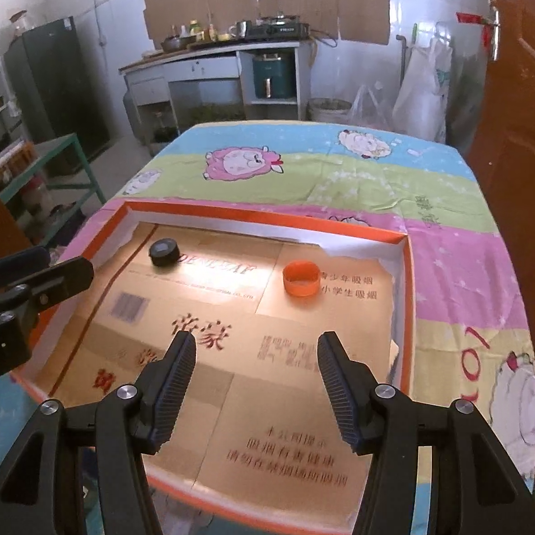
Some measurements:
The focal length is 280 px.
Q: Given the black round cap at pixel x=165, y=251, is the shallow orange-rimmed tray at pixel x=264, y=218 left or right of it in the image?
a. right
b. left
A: a. right
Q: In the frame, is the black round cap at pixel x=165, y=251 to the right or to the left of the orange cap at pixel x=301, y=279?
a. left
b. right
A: a. left
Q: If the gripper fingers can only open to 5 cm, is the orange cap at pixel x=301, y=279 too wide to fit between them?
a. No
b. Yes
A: a. No
